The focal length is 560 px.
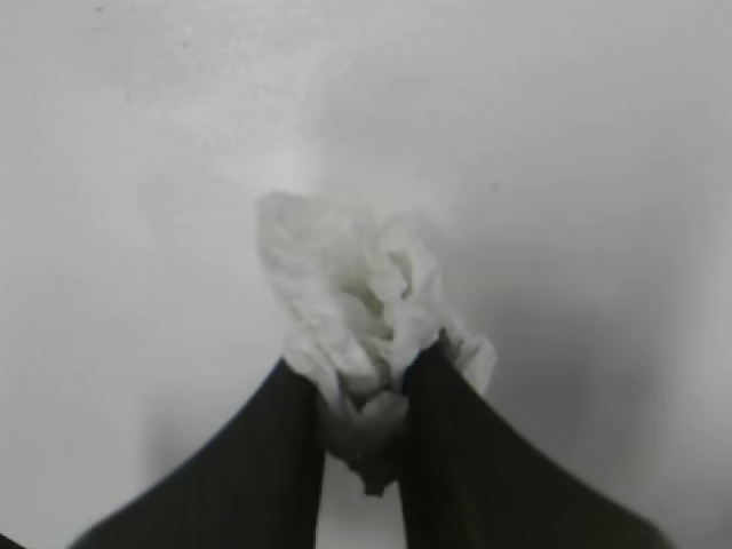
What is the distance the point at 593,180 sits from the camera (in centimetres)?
11.8

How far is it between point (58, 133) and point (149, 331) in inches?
1.87

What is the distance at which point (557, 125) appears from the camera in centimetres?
11.6

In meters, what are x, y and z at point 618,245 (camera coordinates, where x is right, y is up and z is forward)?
(0.053, 0.002, 0.121)

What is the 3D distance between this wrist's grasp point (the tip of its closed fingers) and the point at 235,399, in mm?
34

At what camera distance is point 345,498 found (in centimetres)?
13.6

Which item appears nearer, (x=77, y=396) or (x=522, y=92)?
(x=522, y=92)

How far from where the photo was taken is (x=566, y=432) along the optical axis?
13.1 centimetres

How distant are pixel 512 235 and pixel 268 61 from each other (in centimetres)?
6.3

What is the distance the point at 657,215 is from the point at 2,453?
16.5 cm

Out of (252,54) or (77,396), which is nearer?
(252,54)

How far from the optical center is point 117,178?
123 mm

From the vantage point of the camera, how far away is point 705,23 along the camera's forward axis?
110 millimetres

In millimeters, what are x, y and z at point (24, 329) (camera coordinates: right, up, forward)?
(-81, -18, 133)

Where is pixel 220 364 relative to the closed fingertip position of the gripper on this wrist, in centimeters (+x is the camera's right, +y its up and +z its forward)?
(-3.4, 0.0, 1.1)

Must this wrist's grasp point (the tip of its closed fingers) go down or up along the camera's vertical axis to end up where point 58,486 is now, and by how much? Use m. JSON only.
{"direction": "down", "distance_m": 0.034}

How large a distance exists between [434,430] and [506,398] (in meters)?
0.056

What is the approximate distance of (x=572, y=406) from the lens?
0.130 m

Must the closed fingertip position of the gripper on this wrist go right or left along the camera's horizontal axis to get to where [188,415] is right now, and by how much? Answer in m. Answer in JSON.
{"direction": "left", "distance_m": 0.042}

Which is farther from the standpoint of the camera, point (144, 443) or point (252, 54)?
point (144, 443)

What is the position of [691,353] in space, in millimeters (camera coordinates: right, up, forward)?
(72, -22, 126)

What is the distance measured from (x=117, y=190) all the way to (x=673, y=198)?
0.389ft

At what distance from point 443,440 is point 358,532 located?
7.7 cm

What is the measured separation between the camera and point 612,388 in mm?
128

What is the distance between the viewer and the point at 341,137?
0.388 ft
